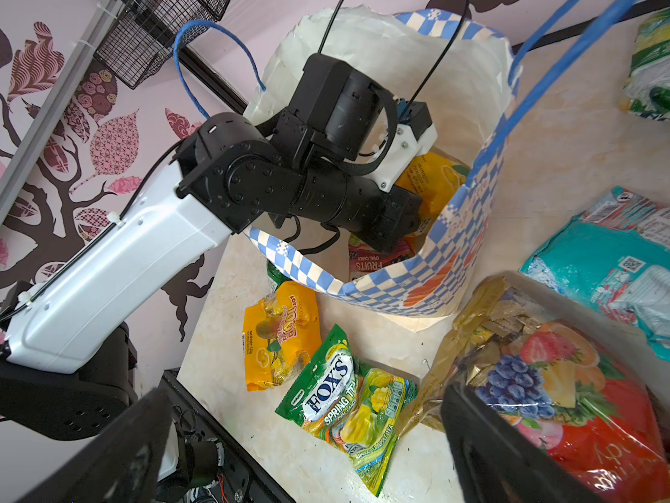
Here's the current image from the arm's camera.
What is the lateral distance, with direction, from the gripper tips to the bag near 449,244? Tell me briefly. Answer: 10.5cm to the right, approximately.
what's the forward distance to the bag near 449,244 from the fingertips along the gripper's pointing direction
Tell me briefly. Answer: 12.6cm or so.
